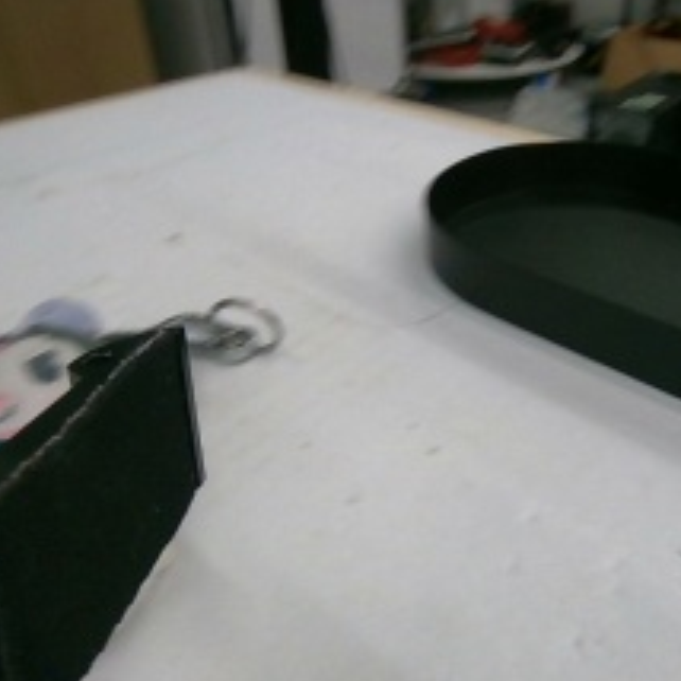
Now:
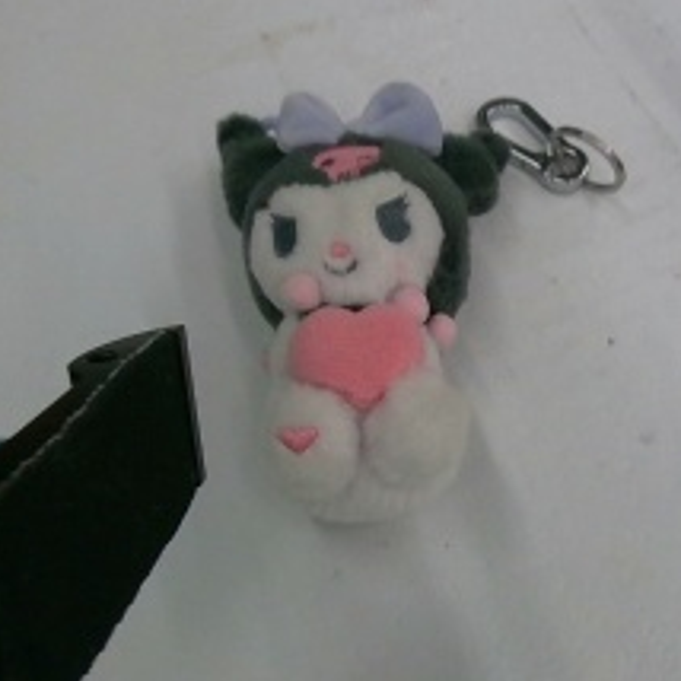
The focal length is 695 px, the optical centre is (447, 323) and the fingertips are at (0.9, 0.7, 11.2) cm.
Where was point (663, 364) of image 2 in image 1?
[354, 444]
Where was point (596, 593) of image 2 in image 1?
[337, 635]
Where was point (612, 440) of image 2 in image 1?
[322, 512]
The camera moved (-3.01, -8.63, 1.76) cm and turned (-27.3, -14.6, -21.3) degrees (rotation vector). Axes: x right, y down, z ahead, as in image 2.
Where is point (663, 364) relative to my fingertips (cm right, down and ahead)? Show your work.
In image 1: (354, 444)
Lens distortion: small
With the camera's turn undone = (354, 444) rotated by (27.3, 14.6, 21.3) degrees = (556, 101)
Parallax in y = 101 - 364 = -263 px
Pixels from centre = 101 - 323 = -222 px
Depth = (focal length · move down - pixels from centre · move ahead) / parallax = (695 · (-8.63) - (-222) · 1.76) / (-263) = (-5997.85 - (-390.72)) / (-263) = -5607.13 / (-263) = 21.3 cm
Right of the camera = (x - centre x) · depth / focal length = (663 - 447) · 21.3 / 695 = 6.6 cm
Down from the camera = (y - centre y) · depth / focal length = (364 - 323) · 21.3 / 695 = 1.3 cm
Offset = (right, down, depth) - fingertips = (6.6, 1.3, 21.3) - (0.9, 0.7, 11.2) = (5.7, 0.6, 10.1) cm
Between the fingers? no
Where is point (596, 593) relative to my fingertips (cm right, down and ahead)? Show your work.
In image 1: (337, 635)
Lens distortion: small
With the camera's turn undone = (337, 635) rotated by (27.3, 14.6, 21.3) degrees = (479, 265)
Parallax in y = 265 - 593 = -328 px
Pixels from centre = 265 - 323 = -58 px
Depth = (focal length · move down - pixels from centre · move ahead) / parallax = (695 · (-8.63) - (-58) · 1.76) / (-328) = (-5997.85 - (-102.08)) / (-328) = -5895.77 / (-328) = 18.0 cm
Right of the camera = (x - centre x) · depth / focal length = (596 - 447) · 18.0 / 695 = 3.9 cm
Down from the camera = (y - centre y) · depth / focal length = (593 - 323) · 18.0 / 695 = 7.0 cm
Offset = (right, down, depth) - fingertips = (3.9, 7.0, 18.0) - (0.9, 0.7, 11.2) = (3.0, 6.3, 6.8) cm
Between the fingers? no
